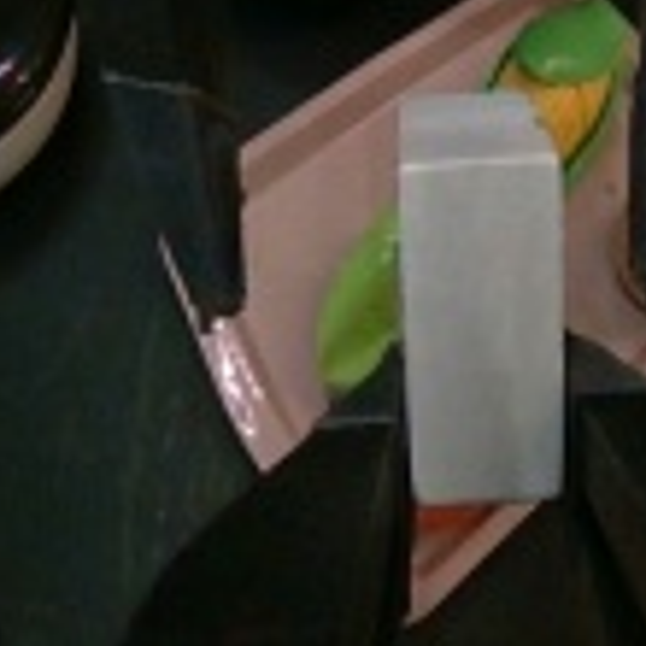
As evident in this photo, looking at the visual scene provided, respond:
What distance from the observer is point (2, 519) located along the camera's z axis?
33.2 centimetres

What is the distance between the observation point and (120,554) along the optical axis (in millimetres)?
329

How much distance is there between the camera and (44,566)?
32.7 centimetres

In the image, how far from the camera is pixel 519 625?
0.323 m

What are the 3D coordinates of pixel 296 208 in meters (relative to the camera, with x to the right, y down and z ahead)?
(-0.010, -0.035, 0.378)

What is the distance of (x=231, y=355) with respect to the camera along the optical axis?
34.6 cm

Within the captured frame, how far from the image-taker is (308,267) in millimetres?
368

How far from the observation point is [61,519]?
1.093ft

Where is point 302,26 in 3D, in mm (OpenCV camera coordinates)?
(-9, -101, 417)

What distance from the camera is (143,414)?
34.7 centimetres

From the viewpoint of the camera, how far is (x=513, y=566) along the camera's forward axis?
1.083 feet
